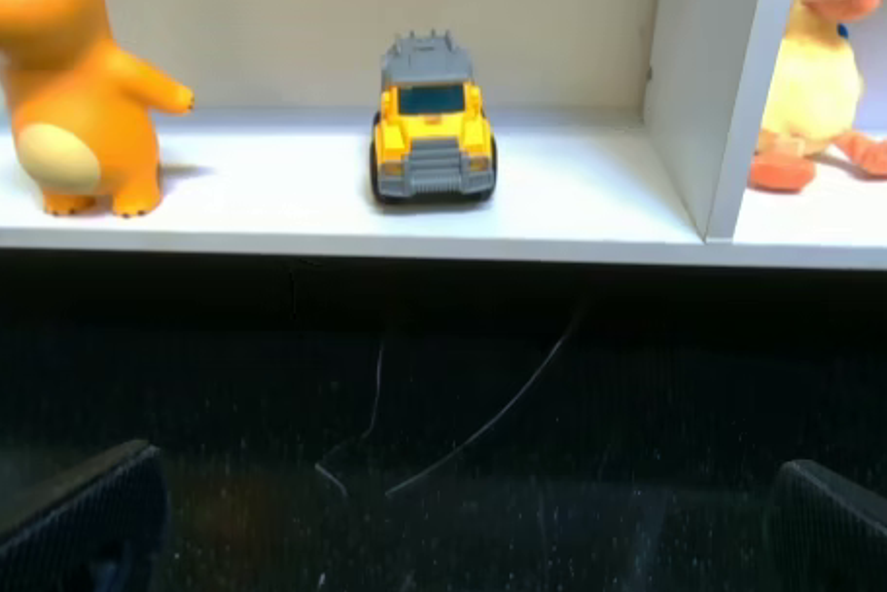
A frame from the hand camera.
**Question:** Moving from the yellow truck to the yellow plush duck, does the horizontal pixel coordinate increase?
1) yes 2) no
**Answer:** 1

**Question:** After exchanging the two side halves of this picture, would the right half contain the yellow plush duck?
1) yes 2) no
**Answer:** 2

